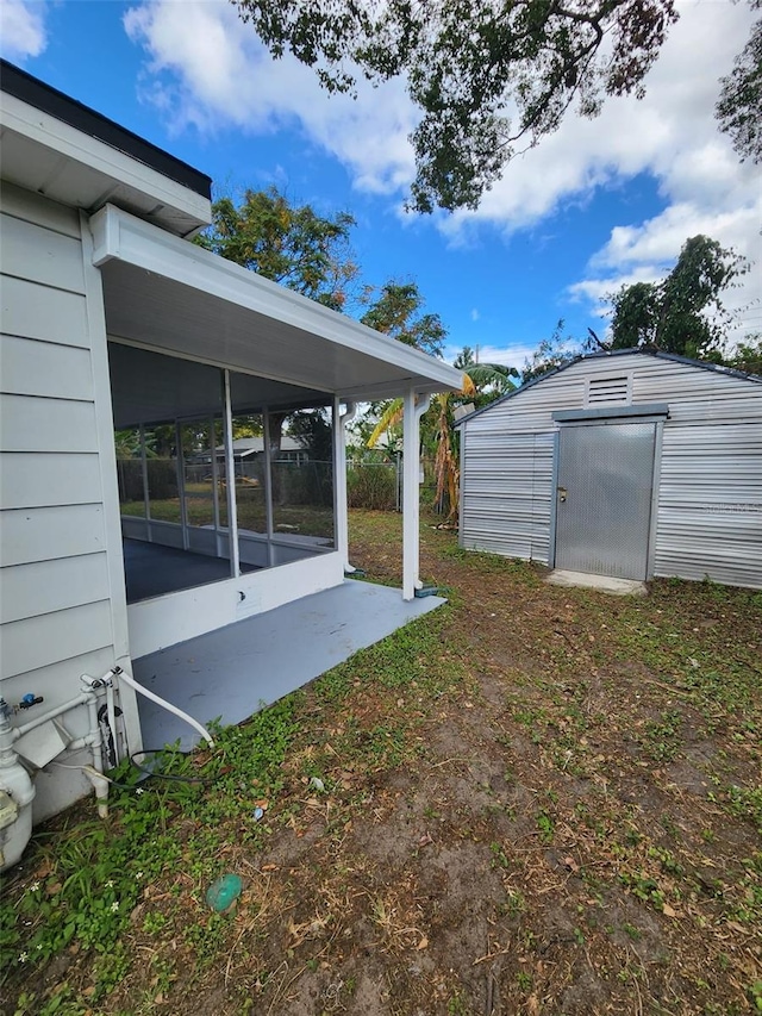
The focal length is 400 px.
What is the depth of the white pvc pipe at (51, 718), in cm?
168.1
